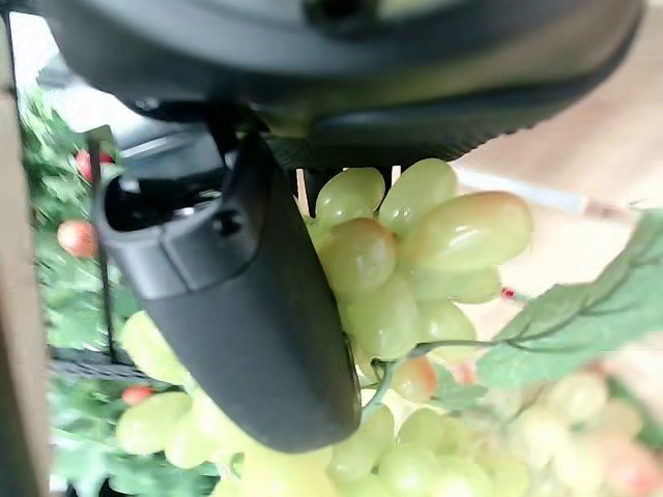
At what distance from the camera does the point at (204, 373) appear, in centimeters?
6.0 centimeters
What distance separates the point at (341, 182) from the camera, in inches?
3.6 inches
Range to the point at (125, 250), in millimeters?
47 millimeters
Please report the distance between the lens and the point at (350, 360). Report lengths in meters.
0.082 meters
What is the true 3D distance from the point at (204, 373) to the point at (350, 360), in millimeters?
37 millimeters
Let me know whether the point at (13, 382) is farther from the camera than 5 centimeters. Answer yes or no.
Yes
